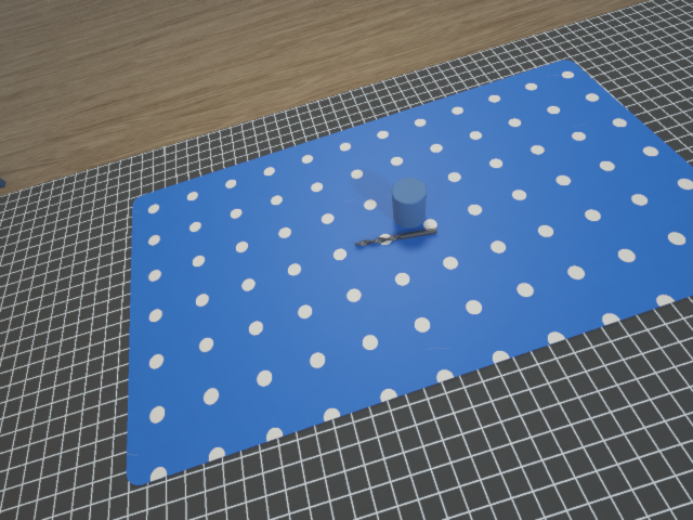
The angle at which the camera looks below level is 58°.
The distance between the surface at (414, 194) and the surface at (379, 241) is 42 mm.
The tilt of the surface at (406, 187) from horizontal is 0°.
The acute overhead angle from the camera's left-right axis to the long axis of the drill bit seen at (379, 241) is 6°.
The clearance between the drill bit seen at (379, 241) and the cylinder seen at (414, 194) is 5 mm.
